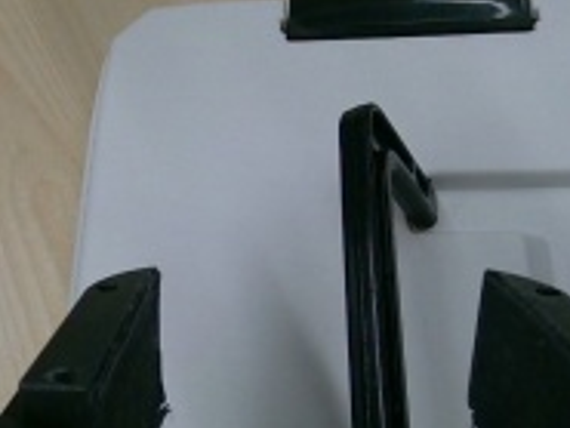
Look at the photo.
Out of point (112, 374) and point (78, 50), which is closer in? point (112, 374)
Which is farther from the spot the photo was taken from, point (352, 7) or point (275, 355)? point (352, 7)
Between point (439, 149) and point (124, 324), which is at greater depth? point (439, 149)
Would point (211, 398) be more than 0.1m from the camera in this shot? yes
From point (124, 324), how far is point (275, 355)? 0.089m
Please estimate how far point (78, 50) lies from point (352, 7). 0.094m
